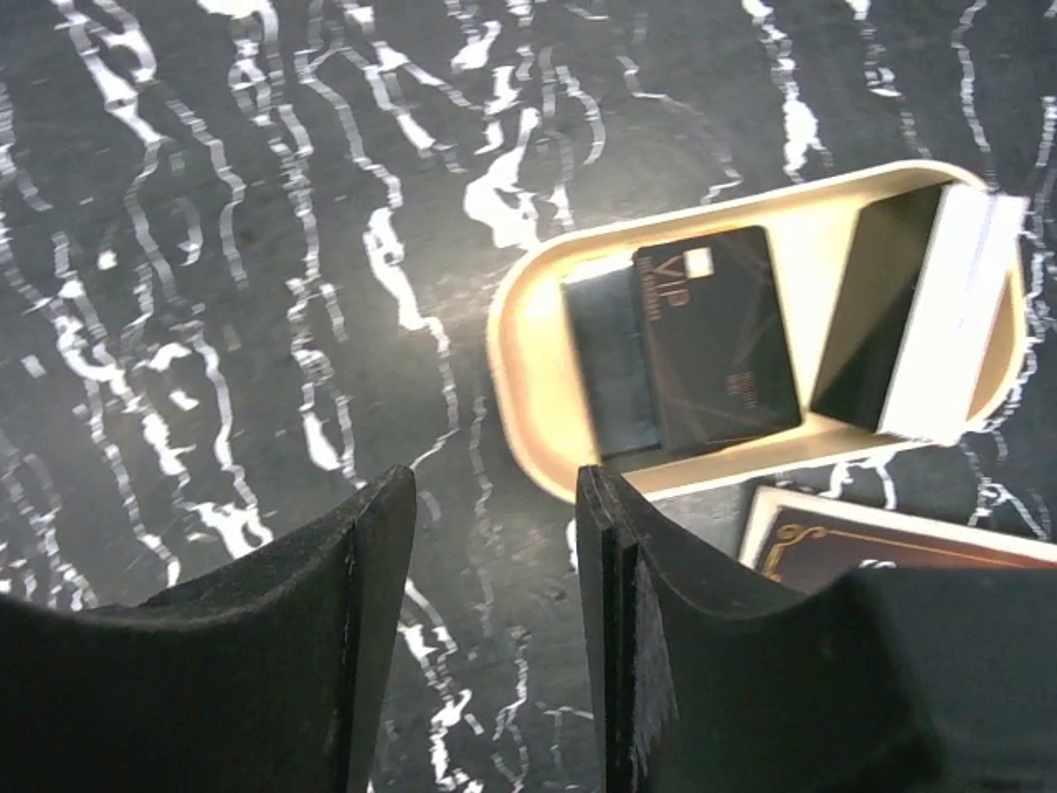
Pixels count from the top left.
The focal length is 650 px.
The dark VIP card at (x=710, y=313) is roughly 5.8 cm across.
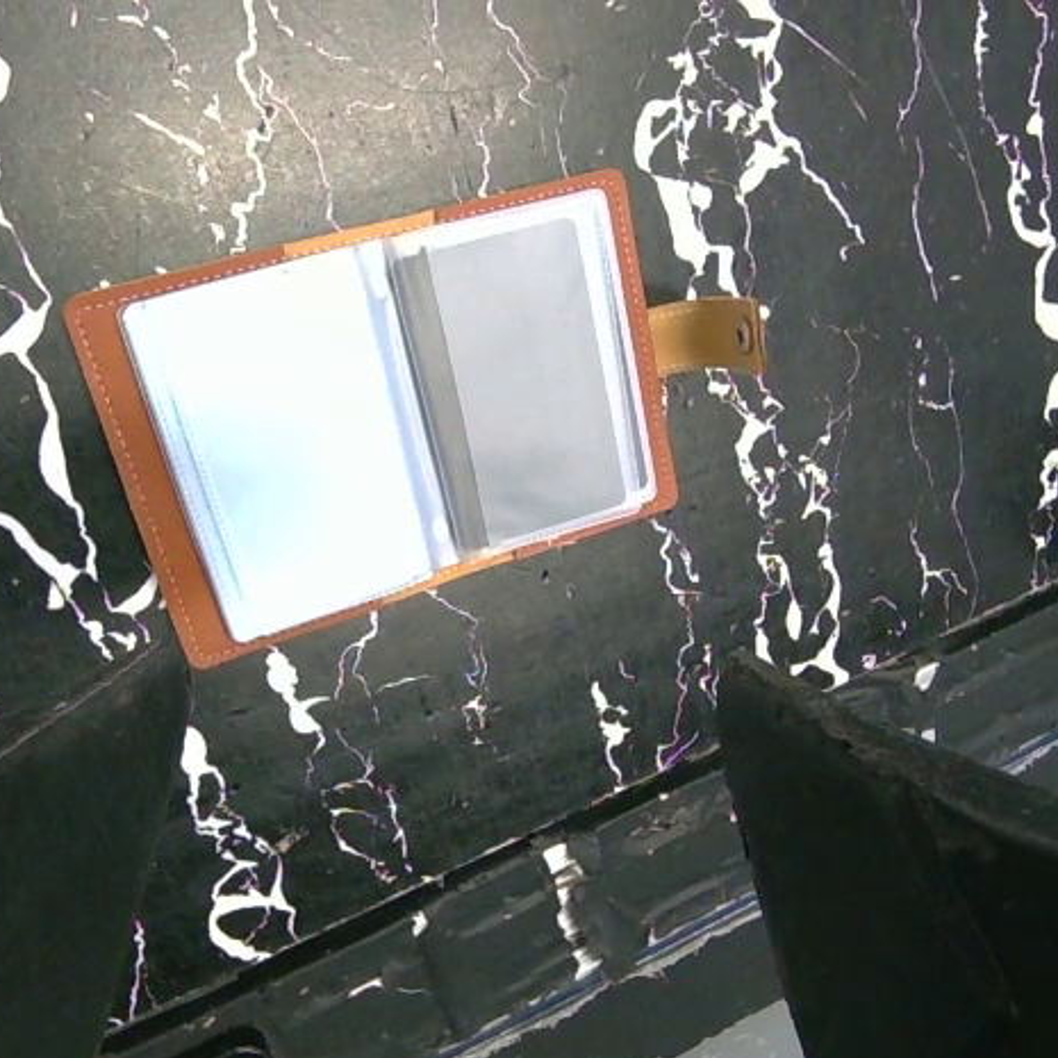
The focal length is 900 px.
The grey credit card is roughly 5.4 cm across.
